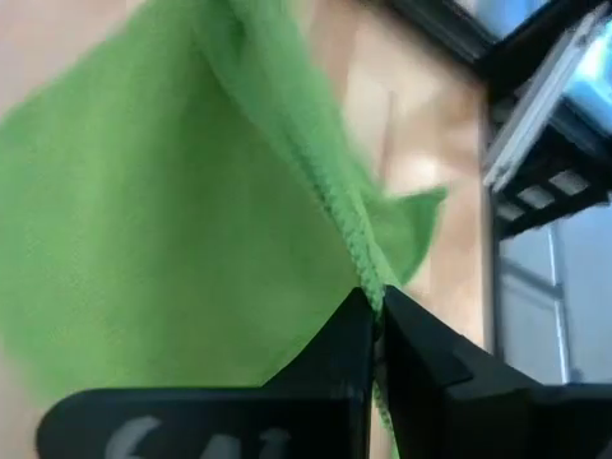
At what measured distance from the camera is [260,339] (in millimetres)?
203

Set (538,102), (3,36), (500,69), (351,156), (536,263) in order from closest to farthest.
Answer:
(3,36), (351,156), (538,102), (500,69), (536,263)

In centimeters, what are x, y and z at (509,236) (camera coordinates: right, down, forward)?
(28.8, 1.0, 56.6)

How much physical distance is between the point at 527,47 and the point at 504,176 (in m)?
0.114

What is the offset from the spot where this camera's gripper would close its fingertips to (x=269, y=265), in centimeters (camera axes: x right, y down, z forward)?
(-3.6, -0.1, 10.9)

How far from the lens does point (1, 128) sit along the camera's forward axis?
0.585 feet

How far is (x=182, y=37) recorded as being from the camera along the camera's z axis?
230mm

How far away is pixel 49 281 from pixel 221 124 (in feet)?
0.367

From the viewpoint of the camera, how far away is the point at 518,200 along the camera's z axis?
1.641ft

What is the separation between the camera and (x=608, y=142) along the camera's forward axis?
45.6 centimetres

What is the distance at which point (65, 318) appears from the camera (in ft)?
0.550

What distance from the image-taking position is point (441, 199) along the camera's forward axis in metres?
0.295

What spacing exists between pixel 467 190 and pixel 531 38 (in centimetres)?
14.5

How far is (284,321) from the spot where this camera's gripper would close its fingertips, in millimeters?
109

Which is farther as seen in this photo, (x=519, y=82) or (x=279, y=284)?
(x=519, y=82)

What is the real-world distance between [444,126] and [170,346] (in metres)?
0.273

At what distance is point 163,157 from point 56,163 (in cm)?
4.5

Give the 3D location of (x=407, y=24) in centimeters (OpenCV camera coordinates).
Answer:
(8.9, -18.0, 35.8)

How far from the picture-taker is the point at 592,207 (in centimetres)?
47.9

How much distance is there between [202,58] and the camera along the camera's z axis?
9.16 inches

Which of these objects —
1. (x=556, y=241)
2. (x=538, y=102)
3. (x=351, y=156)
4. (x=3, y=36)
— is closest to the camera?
(x=3, y=36)

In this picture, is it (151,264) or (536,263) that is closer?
(151,264)

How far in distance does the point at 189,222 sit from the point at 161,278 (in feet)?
0.101

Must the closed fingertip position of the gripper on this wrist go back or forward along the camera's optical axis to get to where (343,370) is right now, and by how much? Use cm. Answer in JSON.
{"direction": "back", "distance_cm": 4.6}

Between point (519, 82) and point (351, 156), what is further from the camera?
point (519, 82)

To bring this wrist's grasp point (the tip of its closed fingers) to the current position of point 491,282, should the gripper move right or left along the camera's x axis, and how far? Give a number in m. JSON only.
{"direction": "right", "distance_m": 0.121}

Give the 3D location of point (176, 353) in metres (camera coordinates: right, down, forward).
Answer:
(-0.057, 0.055, 0.185)
